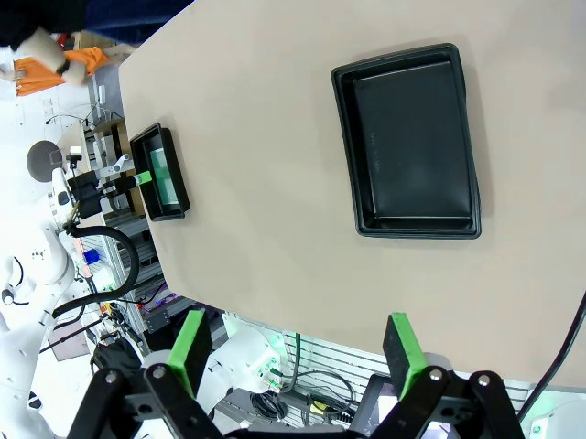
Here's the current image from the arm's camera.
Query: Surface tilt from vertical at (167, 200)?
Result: 87 deg
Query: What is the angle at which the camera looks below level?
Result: 48 deg
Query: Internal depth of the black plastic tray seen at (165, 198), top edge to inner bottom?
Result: 0.027 metres
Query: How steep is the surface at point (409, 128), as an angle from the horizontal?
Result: 1 deg
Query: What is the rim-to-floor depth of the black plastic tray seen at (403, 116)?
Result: 0.030 metres
